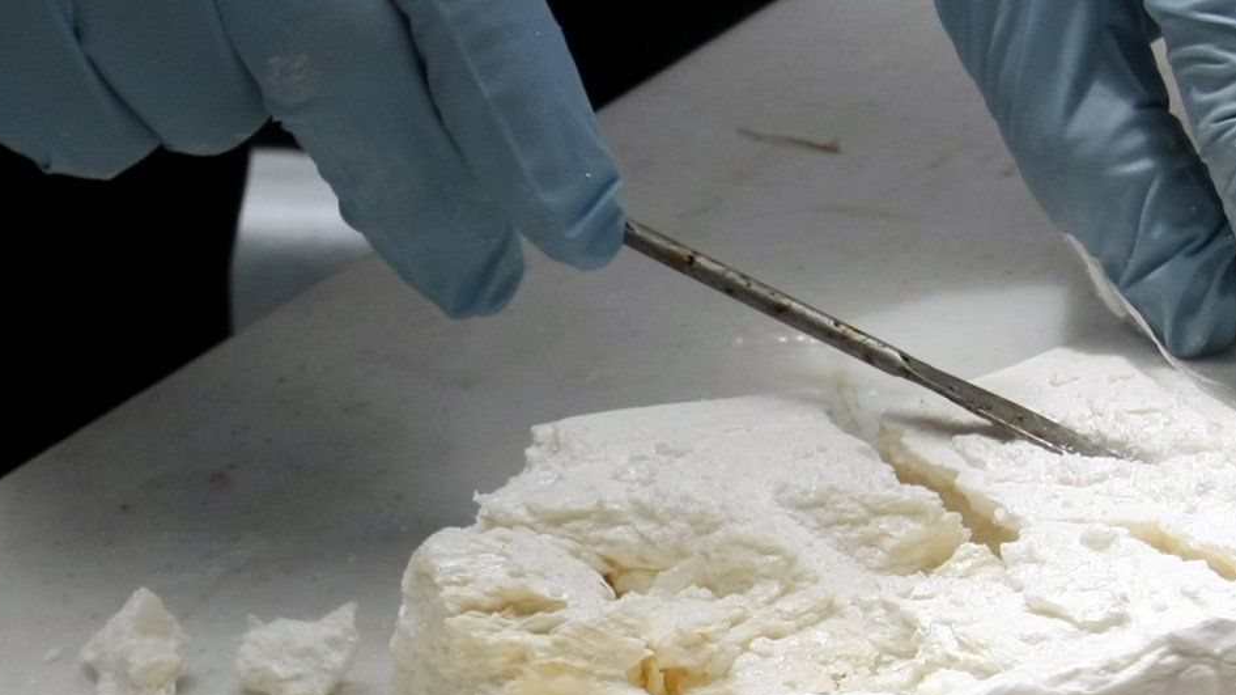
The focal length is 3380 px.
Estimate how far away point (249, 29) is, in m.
0.511
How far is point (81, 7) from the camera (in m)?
0.515
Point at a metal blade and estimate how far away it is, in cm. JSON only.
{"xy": [861, 342], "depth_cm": 51.8}
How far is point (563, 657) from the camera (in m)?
0.456
